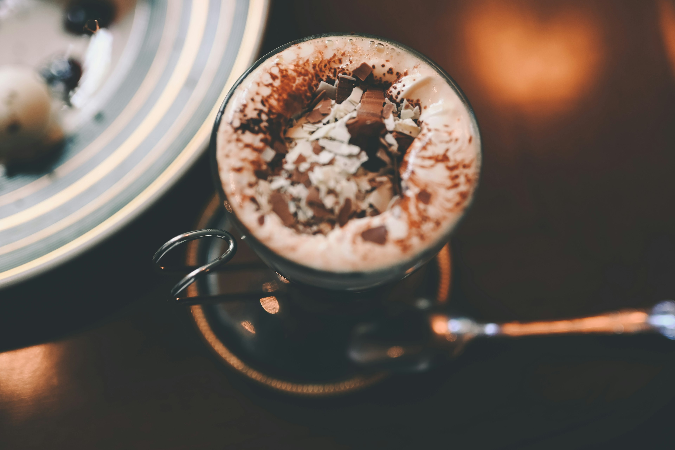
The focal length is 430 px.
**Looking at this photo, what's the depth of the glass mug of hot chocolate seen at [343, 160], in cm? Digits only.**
12.9

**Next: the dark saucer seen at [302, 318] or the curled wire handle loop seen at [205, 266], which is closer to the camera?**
curled wire handle loop

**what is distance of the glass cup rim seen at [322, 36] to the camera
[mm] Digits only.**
146

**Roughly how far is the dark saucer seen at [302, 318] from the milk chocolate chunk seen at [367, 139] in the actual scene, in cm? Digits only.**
10.4

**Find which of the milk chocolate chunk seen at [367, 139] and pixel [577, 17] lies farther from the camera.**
pixel [577, 17]

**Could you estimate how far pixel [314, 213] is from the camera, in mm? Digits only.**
127

